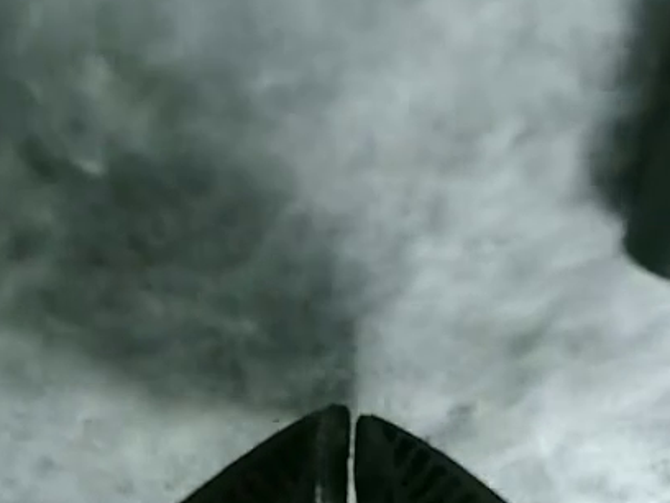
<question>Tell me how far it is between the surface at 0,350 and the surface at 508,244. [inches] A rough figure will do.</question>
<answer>~3in</answer>
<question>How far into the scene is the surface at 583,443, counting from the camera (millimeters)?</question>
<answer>~125mm</answer>
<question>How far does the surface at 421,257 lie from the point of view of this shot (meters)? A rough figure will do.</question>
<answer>~0.11m</answer>
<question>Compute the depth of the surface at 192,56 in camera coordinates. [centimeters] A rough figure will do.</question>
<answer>~10cm</answer>
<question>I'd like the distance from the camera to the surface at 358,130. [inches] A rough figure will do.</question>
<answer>~4in</answer>
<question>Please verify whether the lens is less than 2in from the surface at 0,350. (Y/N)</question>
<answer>N</answer>
